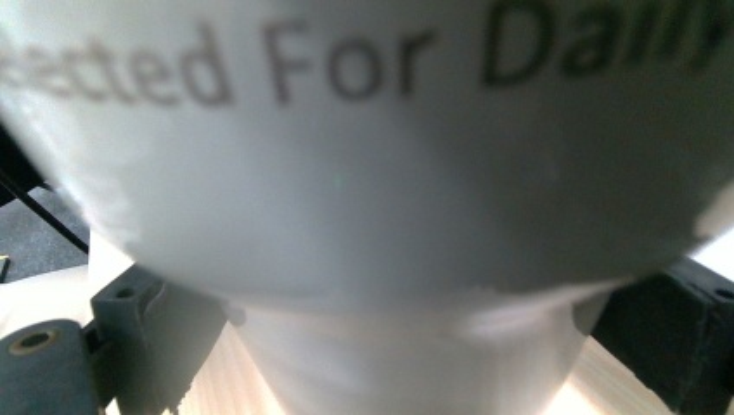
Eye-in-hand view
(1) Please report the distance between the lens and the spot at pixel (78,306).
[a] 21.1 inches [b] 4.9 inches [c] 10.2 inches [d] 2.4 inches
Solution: c
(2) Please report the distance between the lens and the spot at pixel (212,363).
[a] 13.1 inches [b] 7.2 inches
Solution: b
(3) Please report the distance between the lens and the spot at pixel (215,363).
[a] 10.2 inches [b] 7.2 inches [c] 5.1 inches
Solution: b
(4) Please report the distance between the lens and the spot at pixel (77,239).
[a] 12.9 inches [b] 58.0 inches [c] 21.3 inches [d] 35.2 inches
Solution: c
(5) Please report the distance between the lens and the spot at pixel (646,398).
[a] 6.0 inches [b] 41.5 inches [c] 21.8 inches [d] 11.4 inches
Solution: a
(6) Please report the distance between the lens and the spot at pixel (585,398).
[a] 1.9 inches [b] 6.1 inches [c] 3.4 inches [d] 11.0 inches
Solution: b
